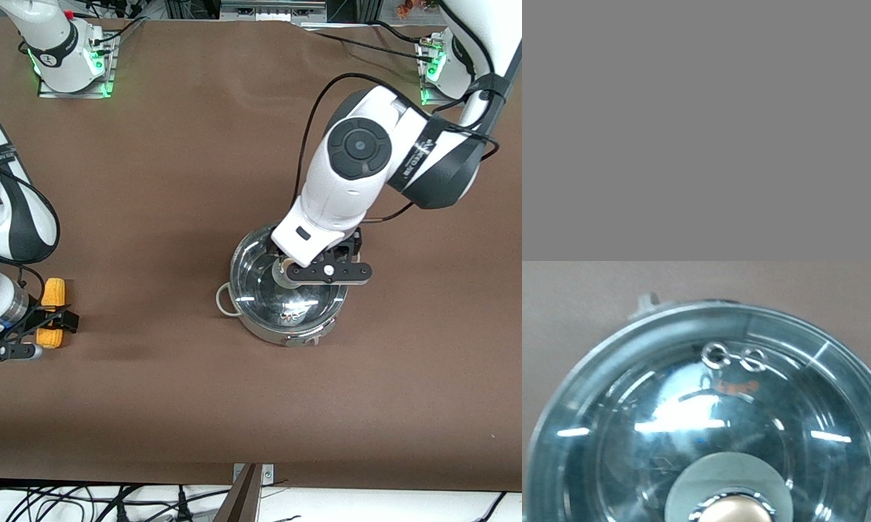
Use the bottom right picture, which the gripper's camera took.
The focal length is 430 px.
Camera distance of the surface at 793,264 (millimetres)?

392mm

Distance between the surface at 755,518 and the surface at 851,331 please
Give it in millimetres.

249mm

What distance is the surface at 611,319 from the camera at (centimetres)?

39.0cm

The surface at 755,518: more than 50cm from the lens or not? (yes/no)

no

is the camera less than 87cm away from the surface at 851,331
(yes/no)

yes

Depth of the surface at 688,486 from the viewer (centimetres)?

22.8cm

